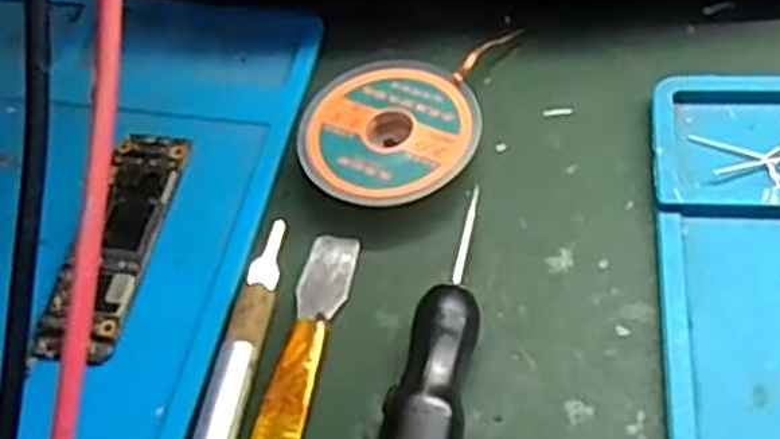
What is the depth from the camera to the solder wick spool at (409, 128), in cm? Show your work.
Edge pixels: (307, 177), (522, 30)
Actual size across the line of sight ≈ 6.7 cm
Size in the image = √((522 − 307)² + (177 − 30)²) = 260 px
Focal length ≈ 900 px
Distance = focal length × actual size ÷ size in the image = 900 × 6.7 ÷ 260 = 23.2 cm
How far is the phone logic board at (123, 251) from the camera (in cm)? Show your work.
Edge pixels: (142, 134), (55, 359)
Actual size across the line of sight ≈ 5.9 cm
Size in the image = √((142 − 55)² + (359 − 134)²) = 241 px
Distance = focal length × actual size ÷ size in the image = 900 × 5.9 ÷ 241 = 22.0 cm
